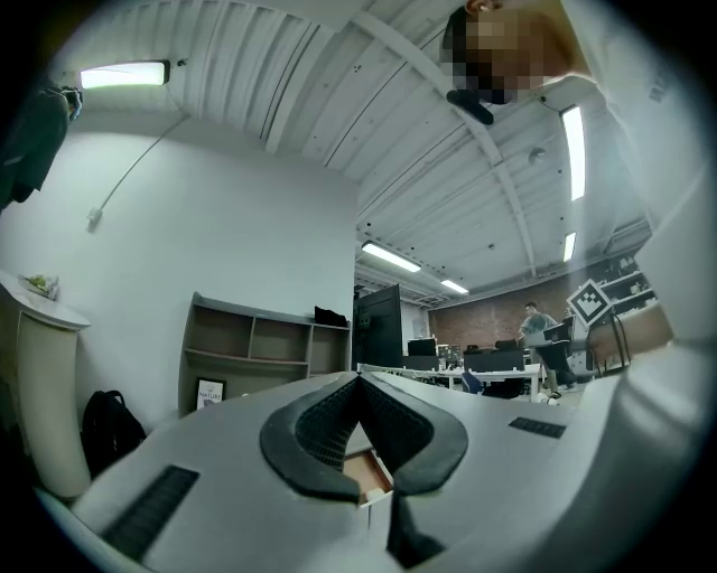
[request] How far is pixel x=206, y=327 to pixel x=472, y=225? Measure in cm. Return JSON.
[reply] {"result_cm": 327.5}
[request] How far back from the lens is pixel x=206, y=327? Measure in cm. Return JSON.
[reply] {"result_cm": 68.5}
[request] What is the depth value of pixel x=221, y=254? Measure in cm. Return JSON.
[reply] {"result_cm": 82.3}
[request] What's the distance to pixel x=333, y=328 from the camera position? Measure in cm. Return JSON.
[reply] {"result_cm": 101.5}
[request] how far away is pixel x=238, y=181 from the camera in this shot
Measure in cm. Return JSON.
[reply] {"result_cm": 97.2}
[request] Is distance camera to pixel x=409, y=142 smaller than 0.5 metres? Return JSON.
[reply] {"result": false}
